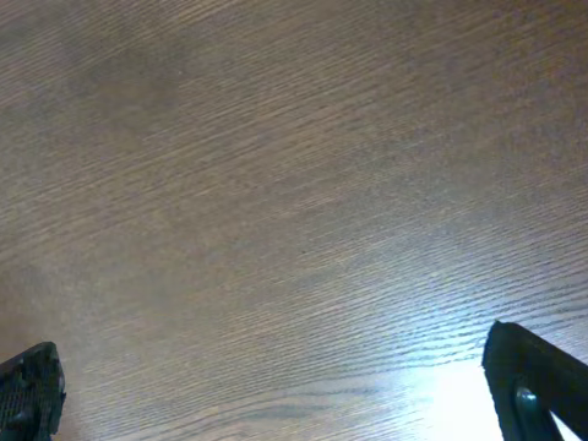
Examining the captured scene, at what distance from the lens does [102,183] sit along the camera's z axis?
256 millimetres

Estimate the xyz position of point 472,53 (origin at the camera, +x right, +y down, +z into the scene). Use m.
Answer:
(0.111, -0.105, 0.260)

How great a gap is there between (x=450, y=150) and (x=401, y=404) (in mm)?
174

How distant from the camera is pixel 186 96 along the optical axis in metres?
0.254

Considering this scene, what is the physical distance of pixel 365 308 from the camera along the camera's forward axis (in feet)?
0.894

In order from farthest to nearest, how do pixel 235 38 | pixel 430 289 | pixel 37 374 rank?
pixel 430 289 → pixel 235 38 → pixel 37 374

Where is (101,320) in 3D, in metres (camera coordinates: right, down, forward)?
(-0.135, 0.070, 0.265)

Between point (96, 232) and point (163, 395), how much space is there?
0.124 m

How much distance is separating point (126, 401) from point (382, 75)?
0.282 m

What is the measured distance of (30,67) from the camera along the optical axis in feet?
0.809

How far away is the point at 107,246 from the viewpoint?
0.260 metres

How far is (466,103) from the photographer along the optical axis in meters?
0.263

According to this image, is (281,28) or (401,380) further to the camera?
(401,380)

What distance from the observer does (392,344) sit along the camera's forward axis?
0.904 feet

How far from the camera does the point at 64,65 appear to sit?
0.813ft

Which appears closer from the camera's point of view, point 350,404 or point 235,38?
point 235,38

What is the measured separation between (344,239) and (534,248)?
12.3 centimetres

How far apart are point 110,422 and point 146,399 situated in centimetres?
3.2

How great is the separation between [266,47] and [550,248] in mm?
225

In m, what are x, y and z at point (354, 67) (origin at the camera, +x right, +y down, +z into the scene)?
(0.038, -0.097, 0.257)

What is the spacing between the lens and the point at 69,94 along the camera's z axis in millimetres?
250

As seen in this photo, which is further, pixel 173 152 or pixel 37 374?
pixel 173 152

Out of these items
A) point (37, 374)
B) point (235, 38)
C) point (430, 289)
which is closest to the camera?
point (37, 374)
